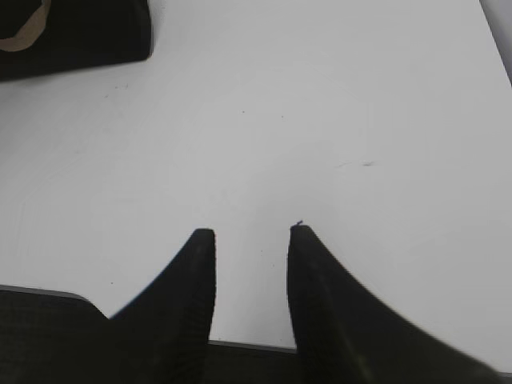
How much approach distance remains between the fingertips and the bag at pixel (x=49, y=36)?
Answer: 35.1 centimetres.
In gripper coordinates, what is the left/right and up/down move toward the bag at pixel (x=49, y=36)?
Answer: Left: 21.1 centimetres, up: 3.6 centimetres.
